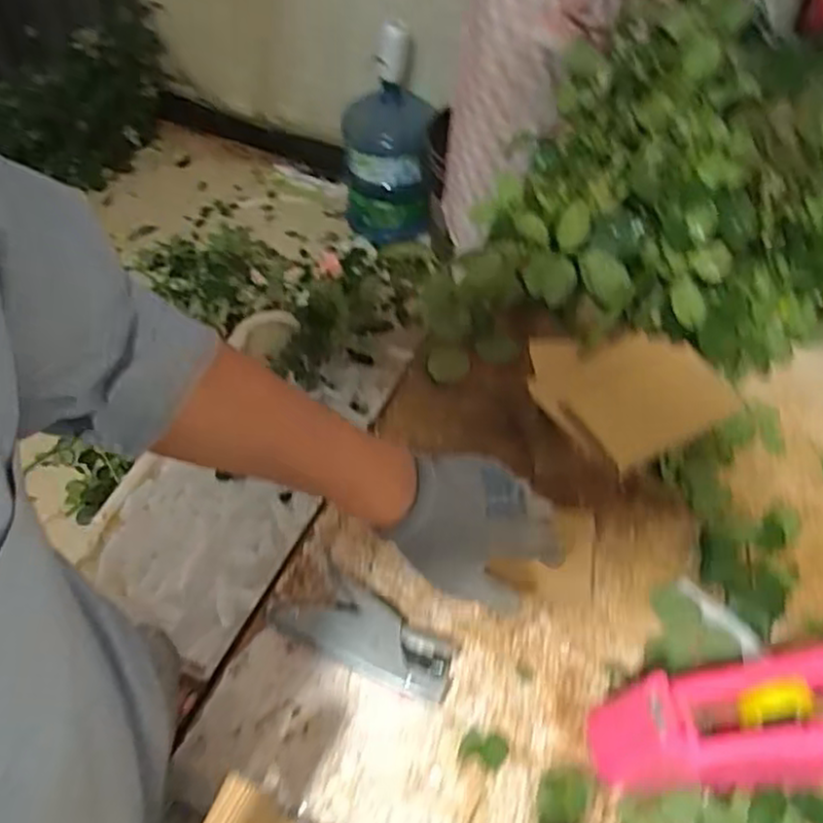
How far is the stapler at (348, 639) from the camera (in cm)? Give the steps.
Edge pixels: (297, 602), (442, 702)
Physical size ~ 14.8 cm
Apparent size = sqrt((442 - 297)**2 + (702 - 602)**2) = 176 px
Focal length ~ 710 px
Distance = focal length * physical size / apparent size = 710 * 14.8 / 176 = 59.7 cm
